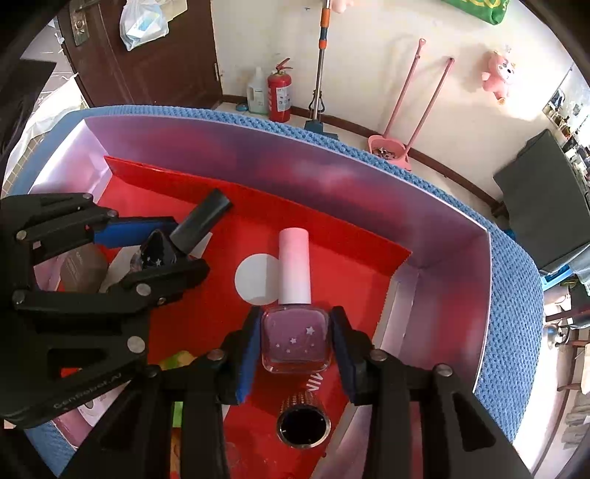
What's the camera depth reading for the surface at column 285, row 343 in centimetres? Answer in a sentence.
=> Seen from the camera, the surface at column 285, row 343 lies at a depth of 10.5 cm.
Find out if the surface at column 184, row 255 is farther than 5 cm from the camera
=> Yes
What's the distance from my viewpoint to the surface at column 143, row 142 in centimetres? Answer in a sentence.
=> The distance between the lens and the surface at column 143, row 142 is 11.8 cm.
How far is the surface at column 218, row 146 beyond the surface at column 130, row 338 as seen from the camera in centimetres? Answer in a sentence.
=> The front-to-back separation from the surface at column 130, row 338 back to the surface at column 218, row 146 is 4.3 cm.
